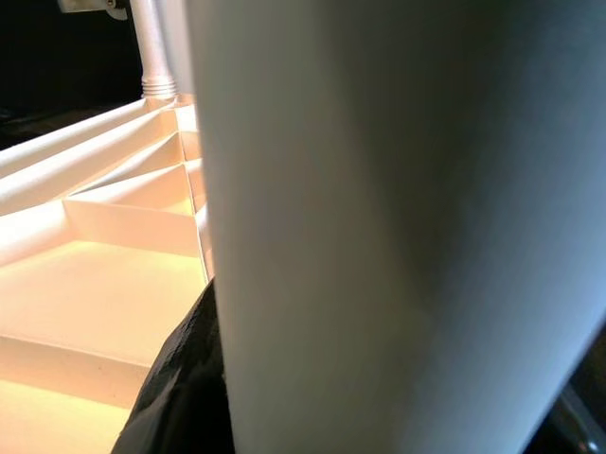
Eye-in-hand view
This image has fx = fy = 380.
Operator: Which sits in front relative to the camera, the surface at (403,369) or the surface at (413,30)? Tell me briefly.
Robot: That would be the surface at (413,30).
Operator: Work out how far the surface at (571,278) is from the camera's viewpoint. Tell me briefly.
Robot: Maybe 6.0 centimetres.
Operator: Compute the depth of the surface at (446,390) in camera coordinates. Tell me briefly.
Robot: Roughly 6.2 centimetres from the viewpoint.
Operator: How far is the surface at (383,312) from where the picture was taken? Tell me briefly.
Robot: The depth is 5.8 centimetres.
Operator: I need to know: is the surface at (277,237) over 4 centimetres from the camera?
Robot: Yes.
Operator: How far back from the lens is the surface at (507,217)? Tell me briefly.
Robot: 5.2 centimetres.
